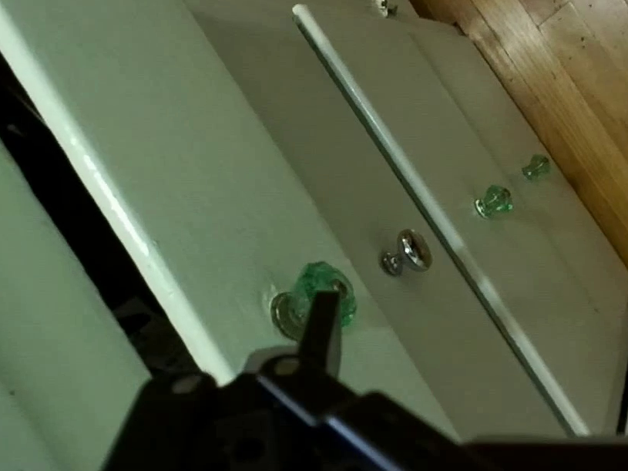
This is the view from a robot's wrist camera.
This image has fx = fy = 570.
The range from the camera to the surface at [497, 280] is 47.3 cm.
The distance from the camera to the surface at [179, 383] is 10.9 cm.
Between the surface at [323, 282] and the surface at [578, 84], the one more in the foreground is the surface at [323, 282].
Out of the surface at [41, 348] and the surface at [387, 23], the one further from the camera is the surface at [387, 23].
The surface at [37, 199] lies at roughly 28.2 cm from the camera.
